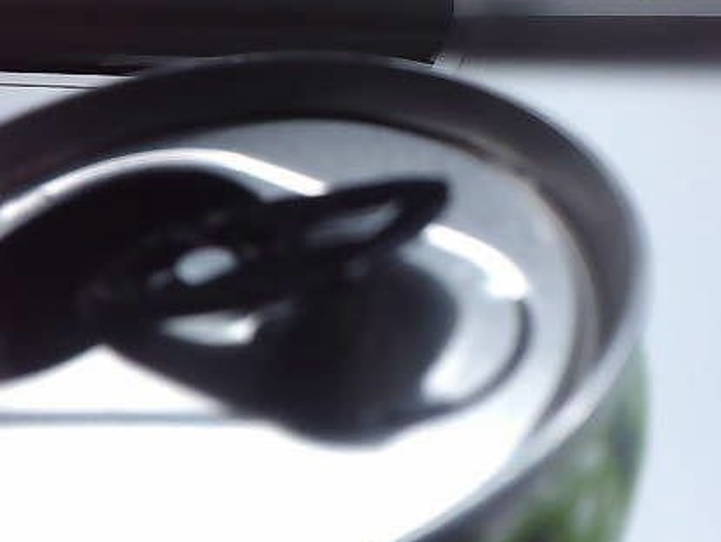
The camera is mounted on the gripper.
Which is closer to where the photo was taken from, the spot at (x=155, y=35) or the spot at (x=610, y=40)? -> the spot at (x=610, y=40)
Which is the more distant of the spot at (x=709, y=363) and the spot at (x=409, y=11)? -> the spot at (x=409, y=11)
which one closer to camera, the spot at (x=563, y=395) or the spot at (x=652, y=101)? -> the spot at (x=563, y=395)
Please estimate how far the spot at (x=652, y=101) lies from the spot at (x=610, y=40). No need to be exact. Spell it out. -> three inches
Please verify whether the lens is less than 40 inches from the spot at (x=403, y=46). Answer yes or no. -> yes
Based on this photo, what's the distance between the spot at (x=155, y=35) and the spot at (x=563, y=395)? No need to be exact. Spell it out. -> fifteen inches
